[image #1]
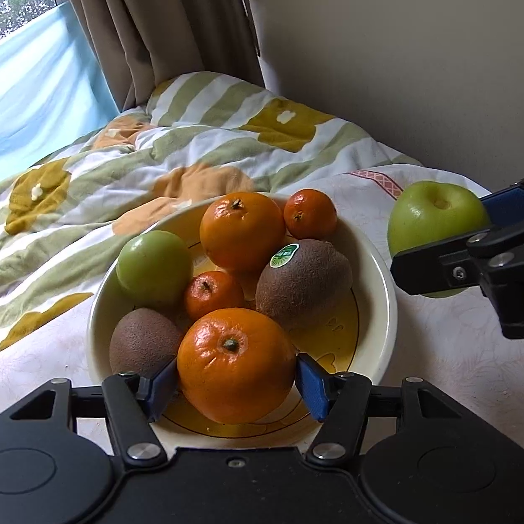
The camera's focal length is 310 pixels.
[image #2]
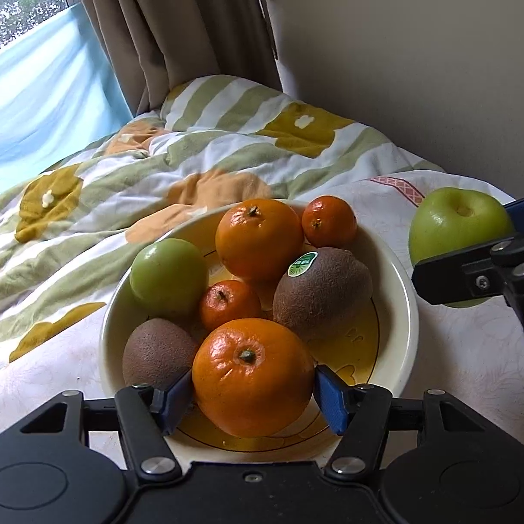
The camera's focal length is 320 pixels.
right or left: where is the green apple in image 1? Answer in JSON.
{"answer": "left"}

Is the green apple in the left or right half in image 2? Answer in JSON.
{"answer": "left"}

